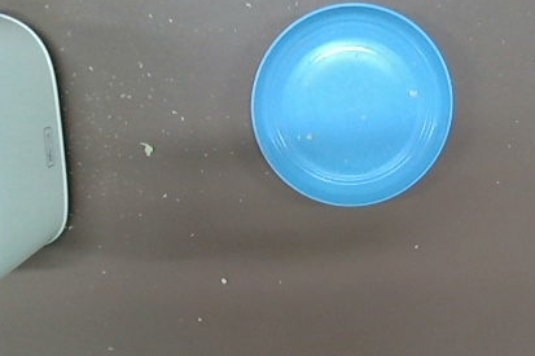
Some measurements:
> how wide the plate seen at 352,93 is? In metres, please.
0.198 m
